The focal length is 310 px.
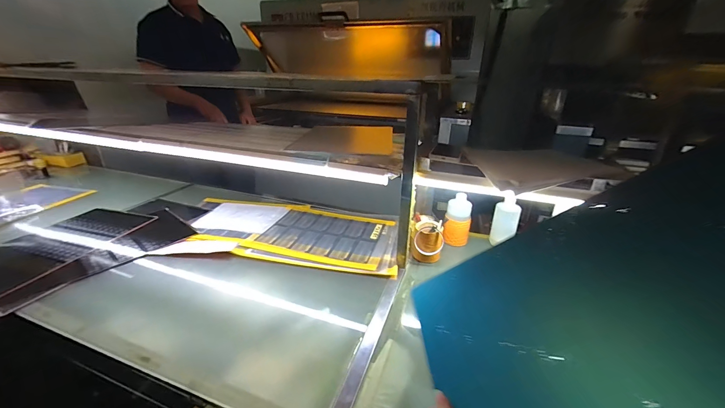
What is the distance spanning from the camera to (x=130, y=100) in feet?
4.915

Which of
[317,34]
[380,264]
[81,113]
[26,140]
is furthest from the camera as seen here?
[317,34]

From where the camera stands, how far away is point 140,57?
1.395 metres

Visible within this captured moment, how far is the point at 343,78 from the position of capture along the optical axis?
223.3cm

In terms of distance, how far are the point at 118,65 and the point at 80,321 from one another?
1.832m

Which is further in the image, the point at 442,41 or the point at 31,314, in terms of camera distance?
the point at 442,41

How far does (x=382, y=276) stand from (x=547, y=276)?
15.84 inches

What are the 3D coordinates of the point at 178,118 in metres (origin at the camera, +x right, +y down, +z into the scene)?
(-0.955, -0.444, 1.587)

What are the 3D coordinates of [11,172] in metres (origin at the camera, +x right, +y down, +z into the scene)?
(-1.751, -0.157, 1.528)

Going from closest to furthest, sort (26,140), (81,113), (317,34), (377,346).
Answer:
(377,346), (81,113), (26,140), (317,34)

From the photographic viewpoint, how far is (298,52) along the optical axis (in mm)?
2269

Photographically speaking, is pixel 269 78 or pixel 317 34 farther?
pixel 317 34

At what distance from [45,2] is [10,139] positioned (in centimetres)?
71.4

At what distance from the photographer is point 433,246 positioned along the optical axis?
899 mm

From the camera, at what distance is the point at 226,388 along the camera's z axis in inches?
21.08

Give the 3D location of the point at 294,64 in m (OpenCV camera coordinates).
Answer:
(-0.520, -1.067, 2.342)

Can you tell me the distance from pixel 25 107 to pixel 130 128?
2.665 ft

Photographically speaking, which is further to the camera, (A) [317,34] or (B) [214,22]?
(A) [317,34]

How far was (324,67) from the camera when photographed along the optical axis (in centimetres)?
226.6

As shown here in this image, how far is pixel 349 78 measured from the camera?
2.215 meters

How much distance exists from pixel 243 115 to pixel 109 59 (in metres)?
0.928

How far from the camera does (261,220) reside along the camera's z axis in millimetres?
1096

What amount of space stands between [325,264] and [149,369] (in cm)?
45.3
